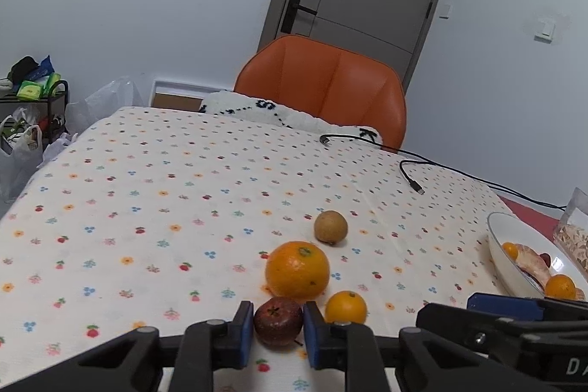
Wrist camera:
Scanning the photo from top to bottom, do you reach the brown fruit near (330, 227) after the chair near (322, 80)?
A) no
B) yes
B) yes
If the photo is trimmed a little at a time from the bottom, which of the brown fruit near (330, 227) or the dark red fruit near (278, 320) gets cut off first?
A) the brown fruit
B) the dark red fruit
B) the dark red fruit
